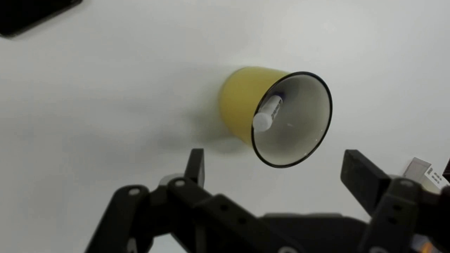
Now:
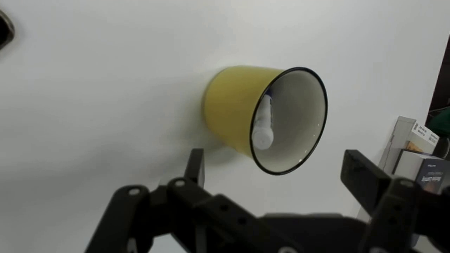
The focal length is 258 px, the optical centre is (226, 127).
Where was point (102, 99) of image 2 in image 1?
[136, 70]
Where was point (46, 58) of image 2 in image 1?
[101, 27]
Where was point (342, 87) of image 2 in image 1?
[356, 112]
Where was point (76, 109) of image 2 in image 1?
[114, 73]
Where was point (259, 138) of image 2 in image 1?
[259, 121]
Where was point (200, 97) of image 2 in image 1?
[219, 88]
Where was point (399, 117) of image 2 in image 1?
[414, 158]
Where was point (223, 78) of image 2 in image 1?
[241, 74]
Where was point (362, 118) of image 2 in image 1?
[374, 148]
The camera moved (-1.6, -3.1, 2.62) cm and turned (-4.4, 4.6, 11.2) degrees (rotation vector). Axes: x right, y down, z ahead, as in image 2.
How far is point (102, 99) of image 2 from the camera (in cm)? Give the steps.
Match in image 1: (136, 70)
Lens distortion: small
Without the rotation = (136, 70) rotated by (4.4, -4.6, -11.2) degrees = (98, 68)
Disparity in y = 68 - 99 = -31 px
Pixels from centre = 68 - 127 = -59 px
Depth = (focal length * move down - pixels from centre * move ahead) / disparity = (258 * (-3.1) - (-59) * 2.62) / (-31) = (-799.8 - (-154.58)) / (-31) = -645.22 / (-31) = 20.8 cm
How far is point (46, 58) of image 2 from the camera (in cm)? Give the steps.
Match in image 1: (101, 27)
Lens distortion: small
Without the rotation = (101, 27) rotated by (4.4, -4.6, -11.2) degrees = (49, 29)
Disparity in y = 29 - 58 = -29 px
Pixels from centre = 29 - 127 = -98 px
Depth = (focal length * move down - pixels from centre * move ahead) / disparity = (258 * (-3.1) - (-98) * 2.62) / (-29) = (-799.8 - (-256.76)) / (-29) = -543.04 / (-29) = 18.7 cm
